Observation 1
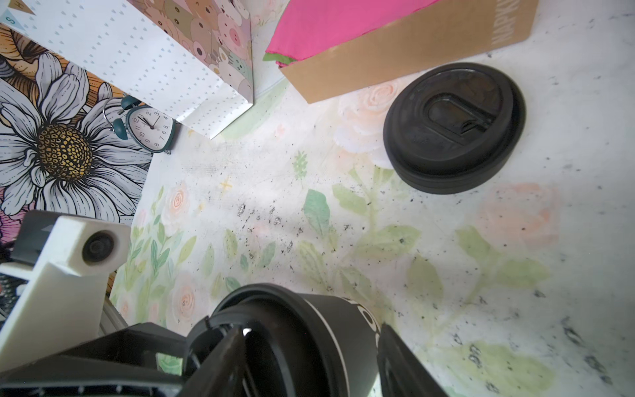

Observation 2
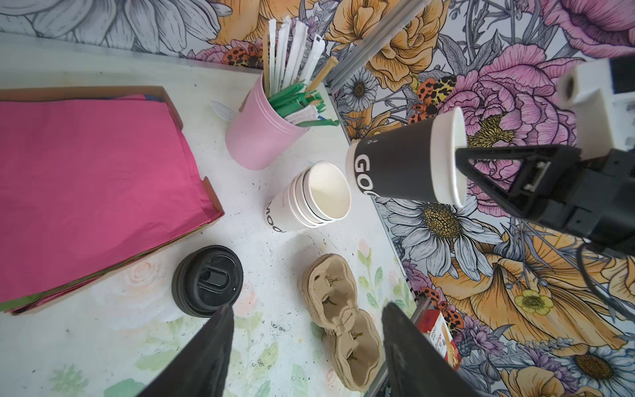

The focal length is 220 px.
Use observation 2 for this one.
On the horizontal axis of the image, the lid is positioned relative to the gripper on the left.
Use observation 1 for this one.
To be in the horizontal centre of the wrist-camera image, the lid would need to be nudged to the left.
